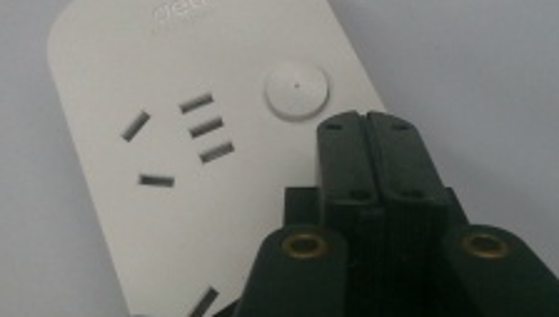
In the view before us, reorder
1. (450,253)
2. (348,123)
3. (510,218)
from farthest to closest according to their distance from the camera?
1. (510,218)
2. (348,123)
3. (450,253)

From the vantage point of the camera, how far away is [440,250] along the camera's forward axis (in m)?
0.071

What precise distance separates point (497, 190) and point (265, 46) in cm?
7.5

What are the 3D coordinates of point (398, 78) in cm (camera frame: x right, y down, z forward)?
(3.5, -2.4, 15.7)

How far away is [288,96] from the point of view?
0.400 ft

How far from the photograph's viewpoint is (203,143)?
121mm

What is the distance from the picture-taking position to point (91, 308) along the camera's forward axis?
0.142 metres

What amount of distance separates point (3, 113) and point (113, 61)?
5.2cm

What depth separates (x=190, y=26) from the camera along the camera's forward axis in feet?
0.424

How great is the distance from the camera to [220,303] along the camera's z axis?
4.38 inches

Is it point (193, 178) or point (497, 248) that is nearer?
point (497, 248)

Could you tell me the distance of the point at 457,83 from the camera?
0.157 meters

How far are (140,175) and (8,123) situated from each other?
0.204 feet

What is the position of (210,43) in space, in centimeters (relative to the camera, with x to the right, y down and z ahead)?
(-1.6, -2.7, 12.8)

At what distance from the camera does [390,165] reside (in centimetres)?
8.2

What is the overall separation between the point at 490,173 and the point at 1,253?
13.3 cm

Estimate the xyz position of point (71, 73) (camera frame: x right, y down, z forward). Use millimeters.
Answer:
(-48, -20, 126)

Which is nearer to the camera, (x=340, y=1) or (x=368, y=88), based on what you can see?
(x=368, y=88)

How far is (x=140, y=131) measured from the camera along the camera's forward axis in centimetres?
12.2

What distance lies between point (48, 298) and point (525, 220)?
12.7cm

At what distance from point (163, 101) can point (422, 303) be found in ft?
0.243

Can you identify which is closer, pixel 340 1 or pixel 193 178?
pixel 193 178

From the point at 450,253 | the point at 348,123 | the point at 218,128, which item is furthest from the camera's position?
the point at 218,128
